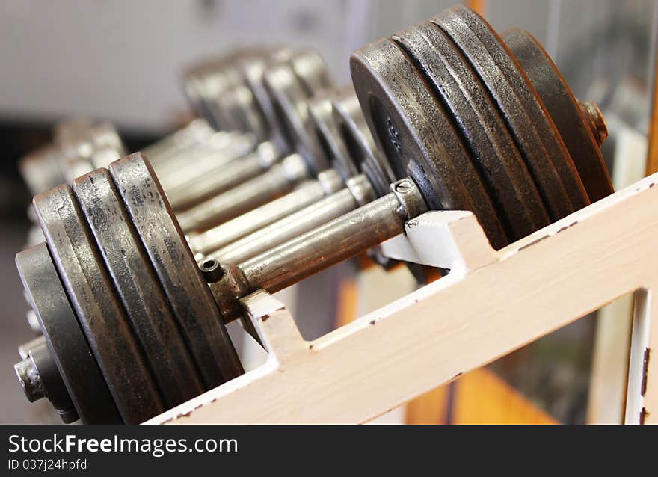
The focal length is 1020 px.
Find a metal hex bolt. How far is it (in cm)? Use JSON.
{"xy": [594, 120], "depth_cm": 67.0}
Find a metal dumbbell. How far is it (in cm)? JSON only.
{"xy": [425, 155], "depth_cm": 61.4}
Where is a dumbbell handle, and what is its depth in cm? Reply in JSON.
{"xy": [318, 248], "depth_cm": 66.6}
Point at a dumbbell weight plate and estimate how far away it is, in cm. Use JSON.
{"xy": [96, 306], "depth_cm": 60.3}
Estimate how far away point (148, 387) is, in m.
0.608
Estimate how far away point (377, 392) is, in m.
0.589
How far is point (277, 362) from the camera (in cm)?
57.9
